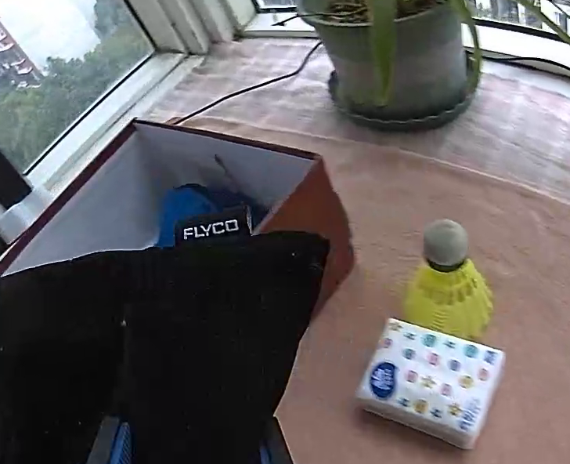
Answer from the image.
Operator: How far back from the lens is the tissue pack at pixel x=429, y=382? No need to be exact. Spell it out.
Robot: twenty-five centimetres
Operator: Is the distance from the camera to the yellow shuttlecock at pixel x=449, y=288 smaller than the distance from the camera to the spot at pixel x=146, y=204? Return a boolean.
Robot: true
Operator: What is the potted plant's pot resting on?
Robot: A green saucer
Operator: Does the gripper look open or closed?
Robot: It looks open
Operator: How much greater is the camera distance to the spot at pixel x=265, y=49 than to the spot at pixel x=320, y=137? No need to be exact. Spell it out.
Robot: fifteen centimetres
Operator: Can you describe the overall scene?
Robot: A pinkish-brown surface by a window holds an open box, a yellow shuttlecock and a small white pack with a colorful pattern. A potted plant stands near the window, and trees and a building can be seen outside. A large black shape covers the lower left of the view, in front of the box.
